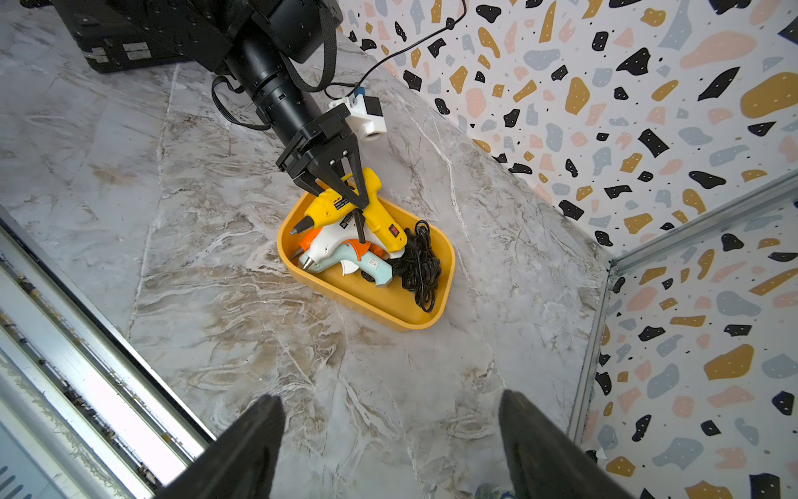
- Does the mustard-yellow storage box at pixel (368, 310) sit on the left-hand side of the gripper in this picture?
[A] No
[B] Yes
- B
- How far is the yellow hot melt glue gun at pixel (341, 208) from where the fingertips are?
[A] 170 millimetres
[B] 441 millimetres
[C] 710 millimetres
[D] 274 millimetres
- D
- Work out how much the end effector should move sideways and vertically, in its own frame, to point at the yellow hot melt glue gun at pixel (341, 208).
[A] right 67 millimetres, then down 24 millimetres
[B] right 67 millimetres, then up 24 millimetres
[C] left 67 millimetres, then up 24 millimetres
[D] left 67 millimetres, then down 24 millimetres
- D
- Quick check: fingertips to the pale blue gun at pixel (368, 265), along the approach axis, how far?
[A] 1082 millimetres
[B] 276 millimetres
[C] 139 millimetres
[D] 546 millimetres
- B
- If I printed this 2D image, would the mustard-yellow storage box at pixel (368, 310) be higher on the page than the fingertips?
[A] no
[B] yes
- B
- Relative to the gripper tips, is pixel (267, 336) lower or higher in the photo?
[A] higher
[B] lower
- A
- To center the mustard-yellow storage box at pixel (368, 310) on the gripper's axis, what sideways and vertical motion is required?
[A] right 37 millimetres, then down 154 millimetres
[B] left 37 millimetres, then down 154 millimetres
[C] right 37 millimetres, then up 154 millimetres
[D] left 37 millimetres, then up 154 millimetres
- B
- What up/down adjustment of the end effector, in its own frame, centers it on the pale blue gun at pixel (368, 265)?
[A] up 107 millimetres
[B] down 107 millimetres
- B
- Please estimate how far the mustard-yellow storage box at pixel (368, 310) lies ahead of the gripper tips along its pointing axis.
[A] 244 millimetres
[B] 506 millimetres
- A
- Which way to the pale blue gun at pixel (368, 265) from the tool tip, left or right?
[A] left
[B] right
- A
